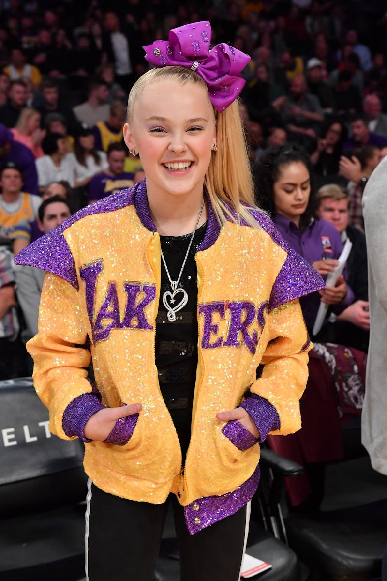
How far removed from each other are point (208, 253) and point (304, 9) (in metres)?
10.9

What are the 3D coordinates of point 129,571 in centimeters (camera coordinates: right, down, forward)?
(-13, 57, 146)

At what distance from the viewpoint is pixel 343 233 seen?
421cm

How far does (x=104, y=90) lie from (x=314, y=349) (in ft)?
19.7

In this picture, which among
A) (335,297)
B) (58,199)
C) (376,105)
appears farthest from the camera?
(376,105)

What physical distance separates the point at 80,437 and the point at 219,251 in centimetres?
48

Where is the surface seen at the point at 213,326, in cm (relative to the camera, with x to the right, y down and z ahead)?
(4, 7, 146)

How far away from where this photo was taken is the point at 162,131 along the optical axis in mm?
1427

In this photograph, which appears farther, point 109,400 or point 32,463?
point 32,463

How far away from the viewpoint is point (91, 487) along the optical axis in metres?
1.53

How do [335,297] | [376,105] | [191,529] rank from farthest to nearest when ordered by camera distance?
[376,105], [335,297], [191,529]

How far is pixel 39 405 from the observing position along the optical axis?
7.41 ft

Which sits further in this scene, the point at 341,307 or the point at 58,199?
the point at 58,199

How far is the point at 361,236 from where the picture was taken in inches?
170

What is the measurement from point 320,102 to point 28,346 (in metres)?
8.78

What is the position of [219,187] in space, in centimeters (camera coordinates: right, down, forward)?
(6, -23, 159)

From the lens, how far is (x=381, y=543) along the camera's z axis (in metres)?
2.24

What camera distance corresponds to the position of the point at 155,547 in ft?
4.91

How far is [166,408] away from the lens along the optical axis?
1.44 metres

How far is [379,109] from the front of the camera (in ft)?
29.0

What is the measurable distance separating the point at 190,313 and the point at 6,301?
2148mm

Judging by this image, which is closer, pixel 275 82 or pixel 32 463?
pixel 32 463

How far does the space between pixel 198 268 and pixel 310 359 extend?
1.34 m
